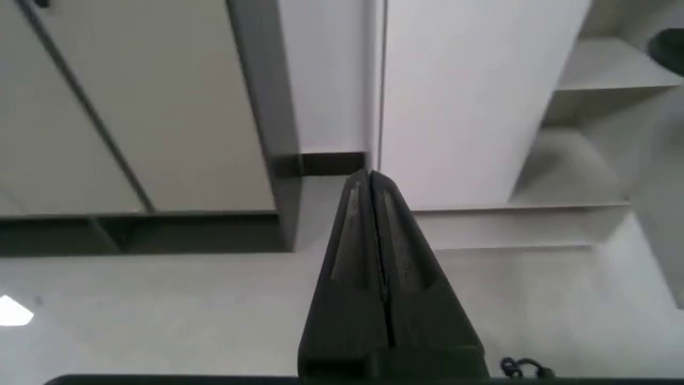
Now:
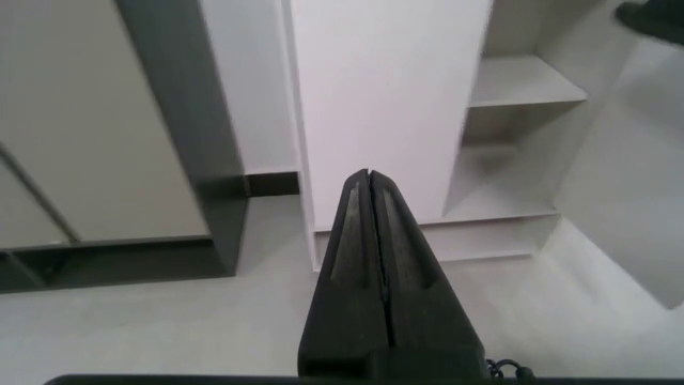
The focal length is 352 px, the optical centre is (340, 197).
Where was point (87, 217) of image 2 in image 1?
[164, 189]
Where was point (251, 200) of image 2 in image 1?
[305, 179]
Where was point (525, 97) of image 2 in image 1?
[609, 83]
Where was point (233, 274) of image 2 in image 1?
[291, 250]
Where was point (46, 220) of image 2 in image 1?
[127, 191]
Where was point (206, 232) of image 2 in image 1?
[274, 207]
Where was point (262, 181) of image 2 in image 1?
[320, 160]
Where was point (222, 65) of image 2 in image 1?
[289, 43]
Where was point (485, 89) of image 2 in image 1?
[570, 72]
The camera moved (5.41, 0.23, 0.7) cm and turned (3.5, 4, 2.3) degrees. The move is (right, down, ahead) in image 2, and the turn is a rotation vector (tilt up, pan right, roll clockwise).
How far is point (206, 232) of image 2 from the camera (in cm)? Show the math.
In image 1: (274, 207)
Lens distortion: small
Without the rotation = (274, 207) rotated by (-3.5, -4, -2.3) degrees = (249, 232)
Parallax in x = 249 - 206 = 43 px
Pixels from centre = 249 - 340 = -91 px
Depth = (focal length × move right - pixels from centre × move ahead) / parallax = (352 × 5.41 - (-91) × 0.7) / 43 = (1904.32 - (-63.7)) / 43 = 1968.02 / 43 = 45.8 cm
